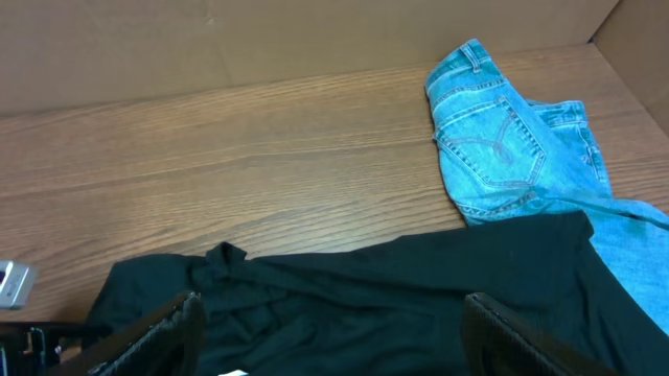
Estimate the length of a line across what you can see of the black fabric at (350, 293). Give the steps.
Real span ≈ 63.5 cm
Opposite edges: (100, 294), (625, 293)
Apparent span = √((625 − 100)² + (294 − 293)²) = 525 px
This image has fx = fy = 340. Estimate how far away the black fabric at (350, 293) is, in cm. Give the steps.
Depth = focal length × real span ÷ apparent span = 340 × 63.5 ÷ 525 = 41.1 cm
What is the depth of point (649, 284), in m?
0.387
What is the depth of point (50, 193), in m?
0.505
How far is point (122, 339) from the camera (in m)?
0.065
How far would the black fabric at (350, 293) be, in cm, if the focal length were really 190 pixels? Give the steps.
Depth = focal length × real span ÷ apparent span = 190 × 63.5 ÷ 525 = 23.0 cm
